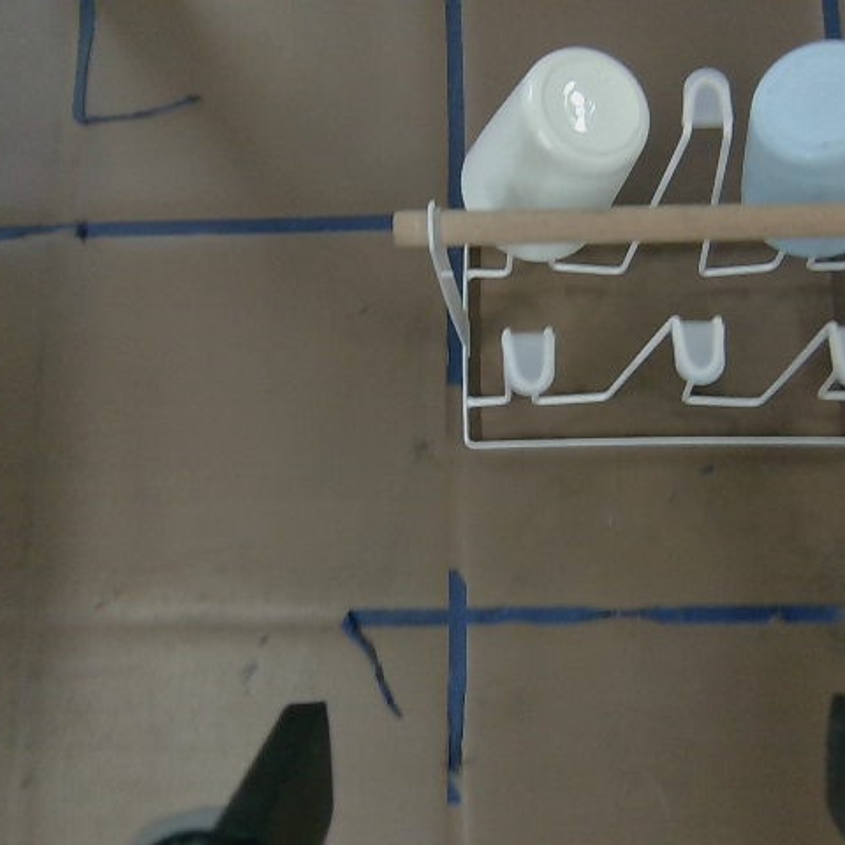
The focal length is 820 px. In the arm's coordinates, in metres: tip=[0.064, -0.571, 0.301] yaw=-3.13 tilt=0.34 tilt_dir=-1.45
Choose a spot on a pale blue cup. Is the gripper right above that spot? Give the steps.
Pale blue cup: pixel (822, 141)
Spot straight below the gripper: (562, 648)
Gap right in the picture ≈ 0.116 m
Gap up in the picture ≈ 0.212 m
Picture right, in the arm's axes = (cos(yaw), sin(yaw)) = (cos(-3.13), sin(-3.13)) = (-1.000, -0.012)
Picture up, in the arm's axes = (-sin(yaw), cos(yaw)) = (0.012, -1.000)
Move = gap right × picture right + gap up × picture up = 0.116 × (-1.000, -0.012) + 0.212 × (0.012, -1.000) = (-0.113, -0.213) m
New position = tip + move = (0.064, -0.571) + (-0.113, -0.213) = (-0.049, -0.784) m
Length of the move = √((-0.113)² + (-0.213)²) = 0.241 m
Lined up (within 0.02 m)? 0.241 ≥ 0.02, so no
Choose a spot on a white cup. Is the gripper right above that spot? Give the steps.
White cup: pixel (555, 132)
Spot straight below the gripper: (562, 648)
Gap right in the picture ≈ 0.003 m
Gap up in the picture ≈ 0.211 m
Picture right, in the arm's axes = (cos(yaw), sin(yaw)) = (cos(-3.13), sin(-3.13)) = (-1.000, -0.012)
Picture up, in the arm's axes = (-sin(yaw), cos(yaw)) = (0.012, -1.000)
Move = gap right × picture right + gap up × picture up = 0.003 × (-1.000, -0.012) + 0.211 × (0.012, -1.000) = (0.000, -0.211) m
New position = tip + move = (0.064, -0.571) + (0.000, -0.211) = (0.064, -0.782) m
Length of the move = √(0.000² + (-0.211)²) = 0.211 m
Lined up (within 0.02 m)? 0.211 ≥ 0.02, so no
